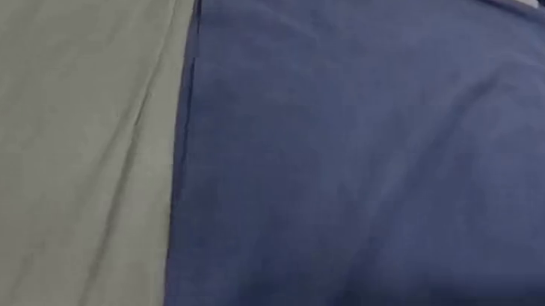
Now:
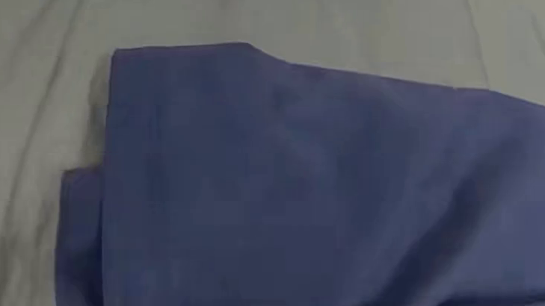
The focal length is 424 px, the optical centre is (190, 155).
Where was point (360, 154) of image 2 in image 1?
[346, 299]
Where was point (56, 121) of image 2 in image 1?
[106, 272]
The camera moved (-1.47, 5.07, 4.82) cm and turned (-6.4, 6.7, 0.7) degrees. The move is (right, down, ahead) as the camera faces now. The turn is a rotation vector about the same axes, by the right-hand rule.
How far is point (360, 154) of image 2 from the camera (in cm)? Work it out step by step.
In image 1: (346, 299)
Lens distortion: too large to triangulate
Depth ≈ 17.1 cm
